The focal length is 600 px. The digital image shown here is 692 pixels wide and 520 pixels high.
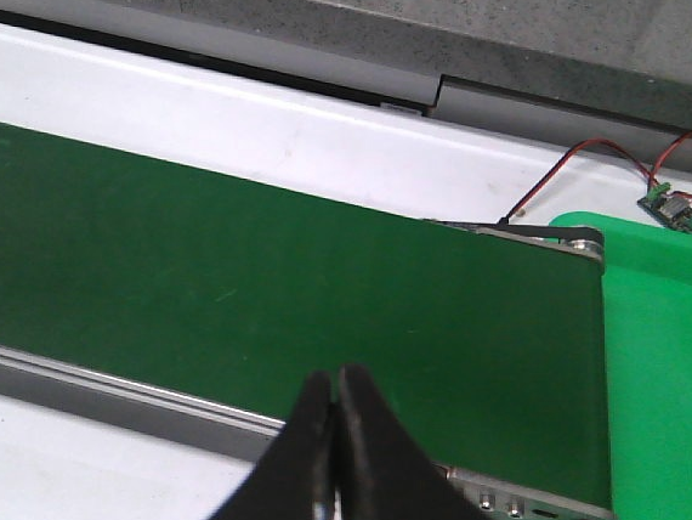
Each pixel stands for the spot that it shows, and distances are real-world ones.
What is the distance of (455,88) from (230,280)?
0.287 m

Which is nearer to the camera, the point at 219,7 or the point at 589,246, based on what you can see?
the point at 589,246

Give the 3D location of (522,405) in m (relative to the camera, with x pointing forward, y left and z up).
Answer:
(0.304, -0.088, -0.072)

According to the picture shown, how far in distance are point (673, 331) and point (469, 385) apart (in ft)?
0.644

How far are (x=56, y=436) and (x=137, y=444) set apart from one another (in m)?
0.045

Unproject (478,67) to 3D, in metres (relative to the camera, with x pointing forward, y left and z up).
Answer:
(0.471, -0.104, 0.151)

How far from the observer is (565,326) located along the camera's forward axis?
0.334 metres

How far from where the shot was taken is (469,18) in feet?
1.532

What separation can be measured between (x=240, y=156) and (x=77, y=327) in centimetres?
22.1

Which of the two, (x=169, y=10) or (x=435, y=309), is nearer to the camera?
(x=435, y=309)

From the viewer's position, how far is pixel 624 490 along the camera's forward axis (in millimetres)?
347

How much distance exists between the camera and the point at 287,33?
0.487 m

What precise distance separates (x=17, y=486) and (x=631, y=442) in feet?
1.136

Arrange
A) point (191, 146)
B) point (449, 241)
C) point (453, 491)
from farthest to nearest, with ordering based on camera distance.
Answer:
point (191, 146), point (449, 241), point (453, 491)

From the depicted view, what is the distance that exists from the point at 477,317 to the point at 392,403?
2.85 inches

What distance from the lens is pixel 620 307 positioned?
42.6cm

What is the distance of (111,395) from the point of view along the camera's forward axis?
29.6cm

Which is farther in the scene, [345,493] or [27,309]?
[27,309]

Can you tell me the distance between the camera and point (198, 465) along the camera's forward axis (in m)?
0.333

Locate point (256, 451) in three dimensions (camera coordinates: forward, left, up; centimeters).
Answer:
(31.9, 4.8, -10.2)

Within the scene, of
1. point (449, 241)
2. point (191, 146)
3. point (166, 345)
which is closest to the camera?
point (166, 345)

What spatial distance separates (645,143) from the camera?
1.671 feet

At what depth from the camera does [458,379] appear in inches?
12.15
